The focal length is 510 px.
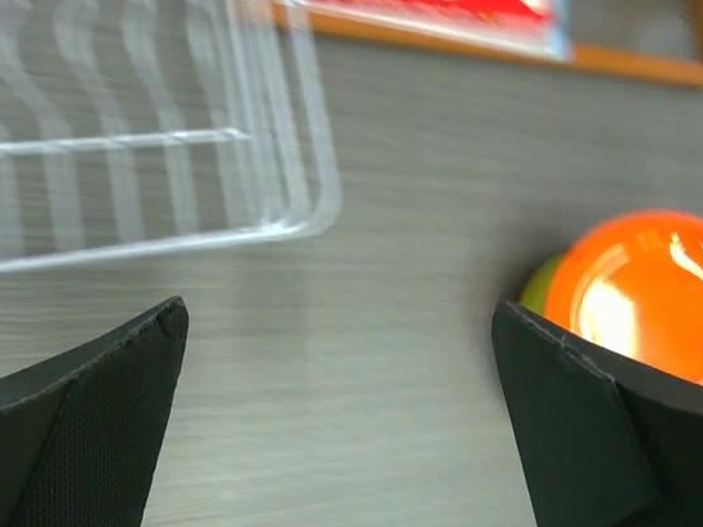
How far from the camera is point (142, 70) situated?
318 mm

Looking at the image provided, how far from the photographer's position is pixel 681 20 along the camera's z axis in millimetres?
500

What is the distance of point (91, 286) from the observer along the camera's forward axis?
11.51 inches

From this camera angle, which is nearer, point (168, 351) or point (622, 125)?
point (168, 351)

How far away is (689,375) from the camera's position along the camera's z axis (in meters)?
0.333

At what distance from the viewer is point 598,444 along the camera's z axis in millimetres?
90

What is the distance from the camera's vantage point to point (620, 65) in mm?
442

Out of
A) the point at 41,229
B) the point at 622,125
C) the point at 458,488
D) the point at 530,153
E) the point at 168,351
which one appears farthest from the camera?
the point at 622,125

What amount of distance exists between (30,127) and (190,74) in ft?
0.327

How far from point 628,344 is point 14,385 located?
0.357 m

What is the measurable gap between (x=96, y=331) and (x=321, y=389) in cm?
13.9

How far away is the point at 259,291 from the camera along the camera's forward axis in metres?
0.324

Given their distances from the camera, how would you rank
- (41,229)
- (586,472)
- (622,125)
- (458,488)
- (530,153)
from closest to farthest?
(586,472)
(41,229)
(458,488)
(530,153)
(622,125)

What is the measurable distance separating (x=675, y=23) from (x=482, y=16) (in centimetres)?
27.0

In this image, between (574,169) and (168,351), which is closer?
(168,351)

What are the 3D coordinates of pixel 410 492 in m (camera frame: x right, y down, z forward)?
(0.039, 0.154, 0.341)

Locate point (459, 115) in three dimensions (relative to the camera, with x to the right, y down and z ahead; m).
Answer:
(0.085, -0.116, 0.395)

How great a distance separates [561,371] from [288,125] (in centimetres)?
28.2

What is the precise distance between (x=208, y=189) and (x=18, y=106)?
11.6 cm

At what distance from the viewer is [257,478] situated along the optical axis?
1.015 feet

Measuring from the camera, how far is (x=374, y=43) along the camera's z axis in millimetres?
377

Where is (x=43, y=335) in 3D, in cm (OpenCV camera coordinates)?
(-17.0, 4.0, 28.1)
